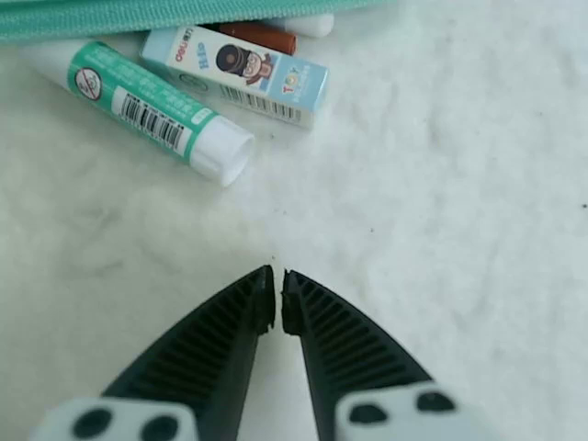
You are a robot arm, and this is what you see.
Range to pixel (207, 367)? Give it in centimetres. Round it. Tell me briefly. The camera is separated from pixel (207, 367) by 9 cm.
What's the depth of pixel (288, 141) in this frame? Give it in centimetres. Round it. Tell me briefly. The camera is separated from pixel (288, 141) by 17 cm.
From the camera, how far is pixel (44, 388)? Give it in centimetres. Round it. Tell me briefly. The depth of pixel (44, 388) is 15 cm.
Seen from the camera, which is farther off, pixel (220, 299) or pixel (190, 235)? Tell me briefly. When pixel (220, 299) and pixel (190, 235) are compared by camera distance, the farther is pixel (190, 235).
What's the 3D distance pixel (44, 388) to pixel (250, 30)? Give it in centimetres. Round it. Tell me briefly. Straight-line distance, pixel (44, 388) to pixel (250, 30): 16 cm.
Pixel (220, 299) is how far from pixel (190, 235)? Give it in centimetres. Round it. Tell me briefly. Going straight from pixel (190, 235) to pixel (220, 299) covers 6 cm.
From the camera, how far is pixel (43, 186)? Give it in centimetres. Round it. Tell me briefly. Pixel (43, 186) is at a depth of 17 cm.
